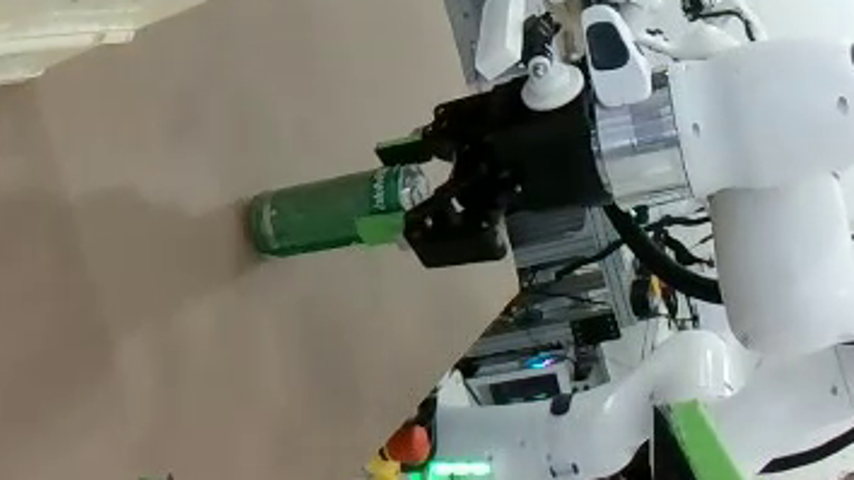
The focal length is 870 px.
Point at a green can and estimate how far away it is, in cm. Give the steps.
Location: (358, 206)
Edges: (335, 180), (345, 245)
Apparent span = √((345 - 335)² + (245 - 180)²) = 66 px
True span ≈ 4.7 cm
Distance from the camera = focal length · true span / apparent span = 870 · 4.7 / 66 = 62.0 cm
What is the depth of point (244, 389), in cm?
60.9
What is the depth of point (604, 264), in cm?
260.4
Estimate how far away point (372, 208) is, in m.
0.61
